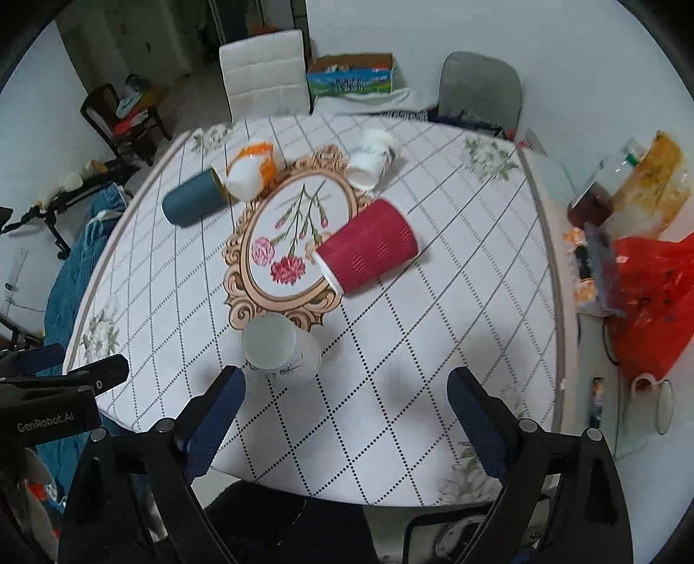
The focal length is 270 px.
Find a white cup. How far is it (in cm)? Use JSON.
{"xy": [377, 149], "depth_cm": 37.0}
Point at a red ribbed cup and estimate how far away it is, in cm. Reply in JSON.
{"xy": [377, 239], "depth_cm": 28.9}
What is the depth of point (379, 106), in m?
0.883
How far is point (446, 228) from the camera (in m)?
0.378
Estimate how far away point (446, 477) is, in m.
0.246
